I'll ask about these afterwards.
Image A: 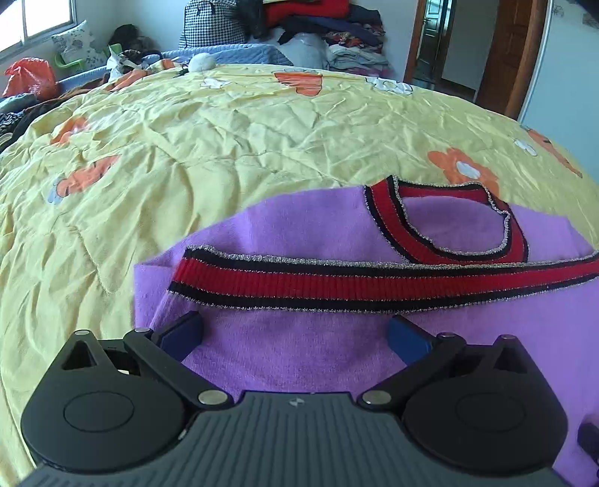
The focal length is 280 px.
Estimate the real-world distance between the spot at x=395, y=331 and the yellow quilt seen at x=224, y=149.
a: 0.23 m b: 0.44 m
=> a: 0.23 m
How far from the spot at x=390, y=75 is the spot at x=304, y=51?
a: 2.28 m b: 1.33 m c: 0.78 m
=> c: 0.78 m
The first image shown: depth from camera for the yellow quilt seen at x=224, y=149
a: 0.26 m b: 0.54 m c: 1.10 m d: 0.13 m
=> a: 0.26 m
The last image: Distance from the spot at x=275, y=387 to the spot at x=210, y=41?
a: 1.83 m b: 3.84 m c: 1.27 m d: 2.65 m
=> a: 1.83 m
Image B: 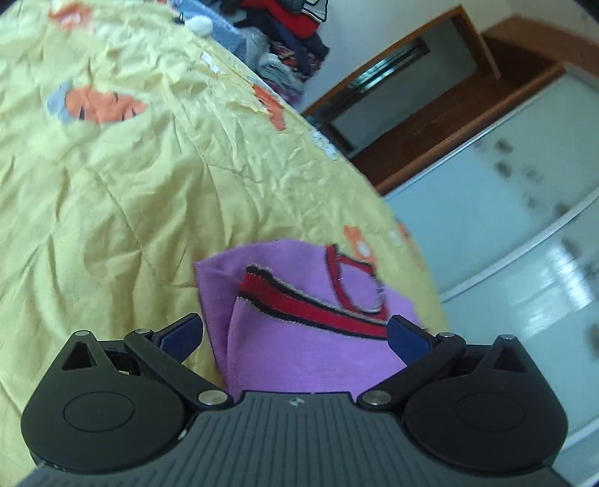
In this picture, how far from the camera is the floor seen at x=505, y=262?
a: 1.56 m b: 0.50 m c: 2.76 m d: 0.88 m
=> d: 0.88 m
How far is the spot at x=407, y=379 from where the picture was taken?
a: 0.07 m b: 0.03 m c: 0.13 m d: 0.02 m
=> a: 0.07 m
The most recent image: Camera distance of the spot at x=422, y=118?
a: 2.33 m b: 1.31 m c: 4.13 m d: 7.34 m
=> a: 2.33 m
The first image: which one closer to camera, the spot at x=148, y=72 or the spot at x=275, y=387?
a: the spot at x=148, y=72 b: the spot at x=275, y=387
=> b: the spot at x=275, y=387
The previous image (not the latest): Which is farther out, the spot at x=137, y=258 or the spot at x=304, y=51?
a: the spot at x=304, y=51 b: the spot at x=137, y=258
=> a: the spot at x=304, y=51
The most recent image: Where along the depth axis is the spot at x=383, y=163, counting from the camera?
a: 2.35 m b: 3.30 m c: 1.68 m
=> a: 2.35 m
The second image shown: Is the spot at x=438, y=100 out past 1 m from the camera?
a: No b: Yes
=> b: Yes
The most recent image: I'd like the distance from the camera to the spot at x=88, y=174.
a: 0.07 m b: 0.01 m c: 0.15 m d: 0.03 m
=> c: 0.15 m
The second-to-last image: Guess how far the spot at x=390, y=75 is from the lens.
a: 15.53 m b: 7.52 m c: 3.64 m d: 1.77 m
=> d: 1.77 m
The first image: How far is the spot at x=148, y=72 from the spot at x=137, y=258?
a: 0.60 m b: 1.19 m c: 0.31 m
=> a: 0.60 m
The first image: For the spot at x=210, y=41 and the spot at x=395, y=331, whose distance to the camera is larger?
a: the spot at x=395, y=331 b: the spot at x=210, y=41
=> b: the spot at x=210, y=41
